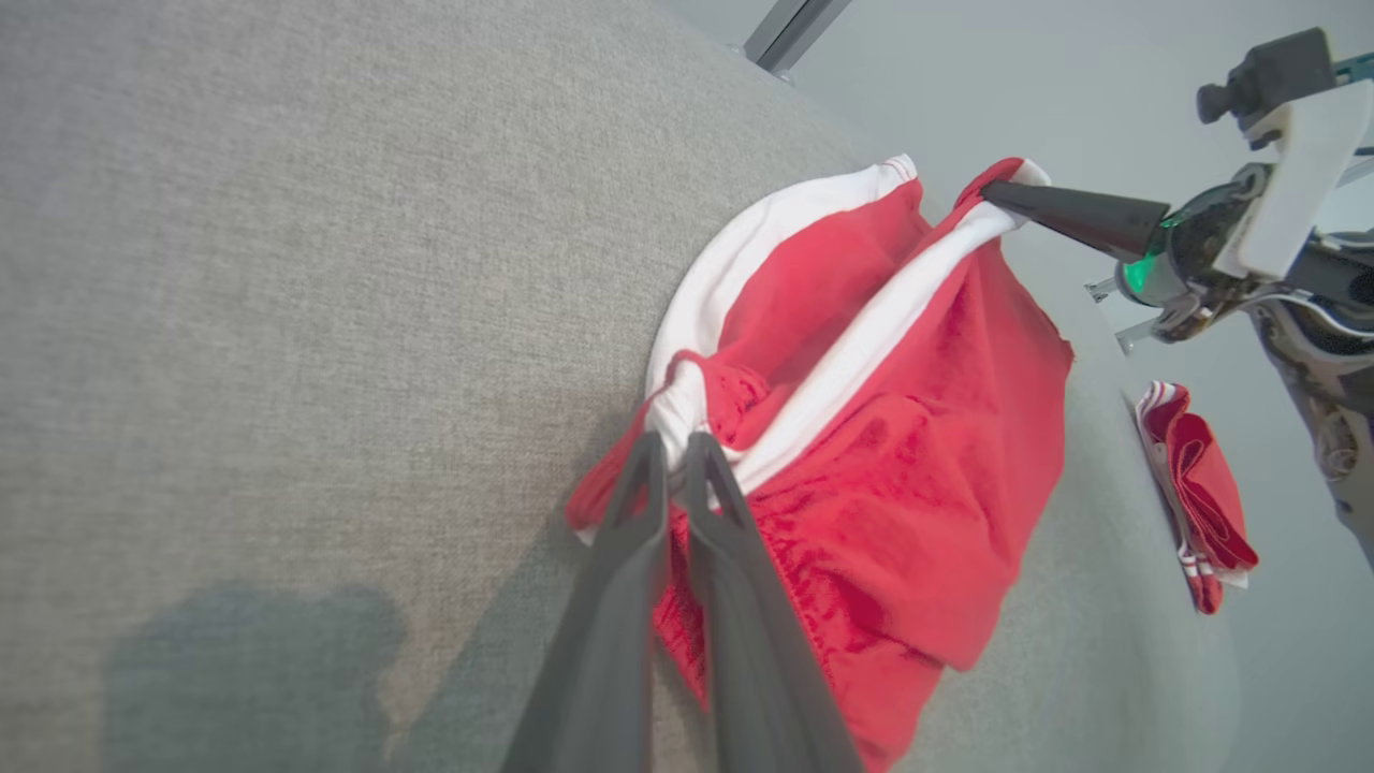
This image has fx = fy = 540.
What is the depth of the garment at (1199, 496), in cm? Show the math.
Real size ~ 15.7 cm
Endpoints: (1164, 382), (1227, 584)
Apparent size = sqrt((1227 - 1164)**2 + (584 - 382)**2) = 212 px
Distance = focal length * real size / apparent size = 540 * 15.7 / 212 = 40.0 cm
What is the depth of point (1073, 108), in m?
0.662
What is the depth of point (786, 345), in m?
0.172
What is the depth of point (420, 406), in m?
0.116
